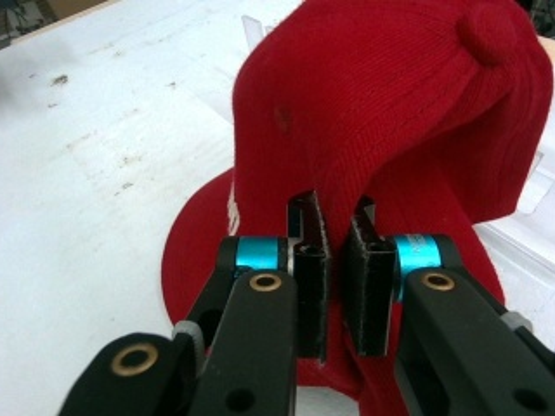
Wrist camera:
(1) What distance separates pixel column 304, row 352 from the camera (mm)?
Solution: 84 mm.
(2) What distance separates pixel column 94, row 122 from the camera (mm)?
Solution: 378 mm.
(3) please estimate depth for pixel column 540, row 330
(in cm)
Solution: 18.0 cm.
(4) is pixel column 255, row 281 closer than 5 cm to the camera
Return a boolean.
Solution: False
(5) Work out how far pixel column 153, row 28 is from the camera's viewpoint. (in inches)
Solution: 19.9 in.
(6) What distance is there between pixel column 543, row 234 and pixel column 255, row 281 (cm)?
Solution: 19.9 cm.
